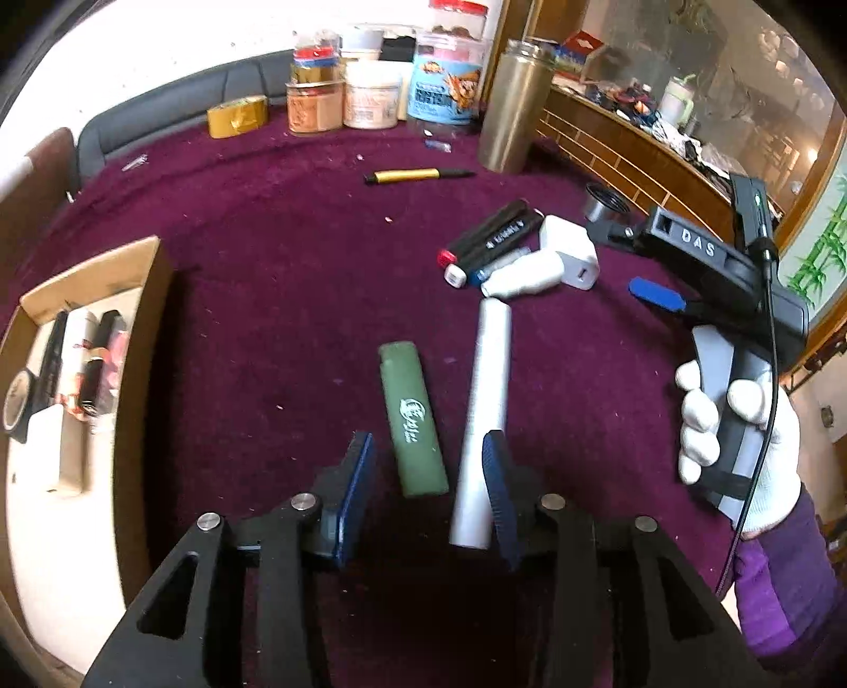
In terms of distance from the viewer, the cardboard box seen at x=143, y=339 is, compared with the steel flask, closer.
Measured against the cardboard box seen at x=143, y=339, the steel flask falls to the right in the image.
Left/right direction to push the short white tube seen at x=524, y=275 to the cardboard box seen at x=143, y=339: left.
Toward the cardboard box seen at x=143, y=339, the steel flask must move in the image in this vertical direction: down.
